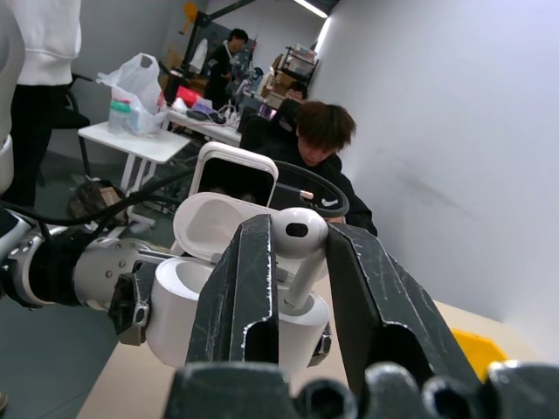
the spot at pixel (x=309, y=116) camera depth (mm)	1070
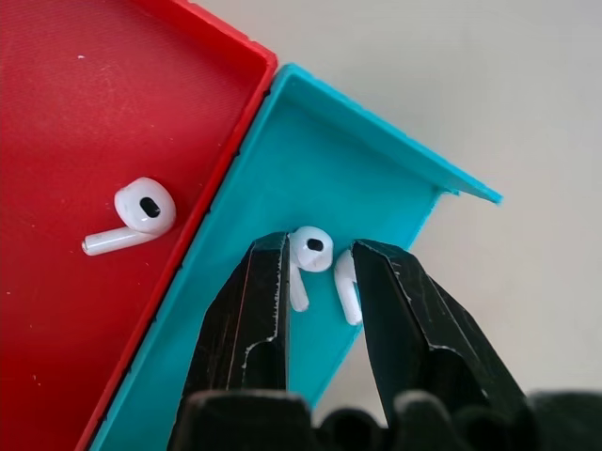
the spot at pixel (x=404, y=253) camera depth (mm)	83
